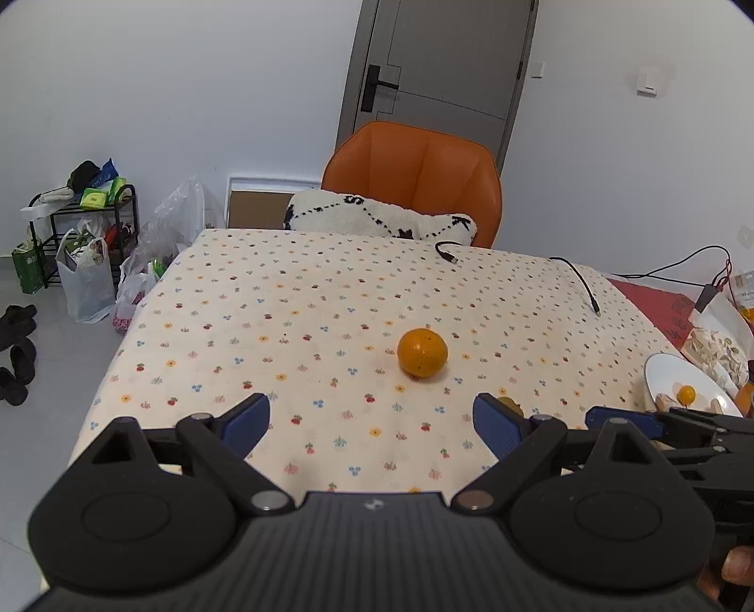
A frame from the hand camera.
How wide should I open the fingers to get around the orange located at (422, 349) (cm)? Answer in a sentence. It measures about 3.9cm.
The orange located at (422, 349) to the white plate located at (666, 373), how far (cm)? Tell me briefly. About 30.6cm.
